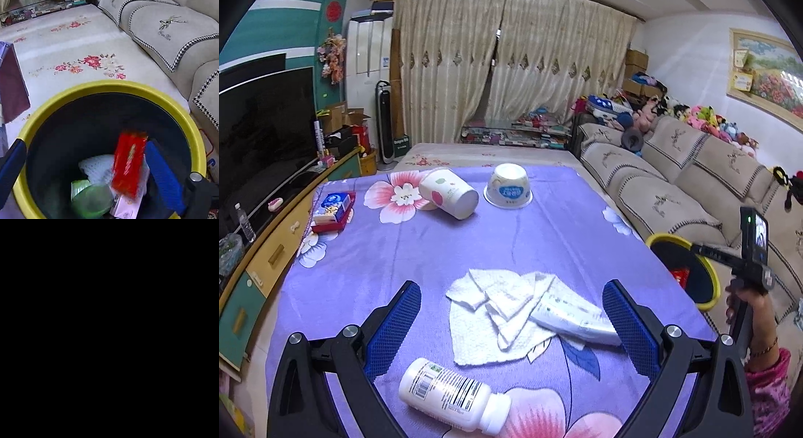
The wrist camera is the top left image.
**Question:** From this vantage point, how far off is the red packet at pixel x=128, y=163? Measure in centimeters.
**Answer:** 23 centimeters.

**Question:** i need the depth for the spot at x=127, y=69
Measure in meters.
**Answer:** 1.03 meters.

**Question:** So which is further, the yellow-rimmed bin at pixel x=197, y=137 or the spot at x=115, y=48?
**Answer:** The spot at x=115, y=48.

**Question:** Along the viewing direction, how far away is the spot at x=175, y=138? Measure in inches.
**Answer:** 9 inches.

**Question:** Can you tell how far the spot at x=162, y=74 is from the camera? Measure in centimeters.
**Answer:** 98 centimeters.

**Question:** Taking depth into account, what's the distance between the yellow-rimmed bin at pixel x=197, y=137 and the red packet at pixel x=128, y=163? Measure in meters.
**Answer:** 0.10 meters.

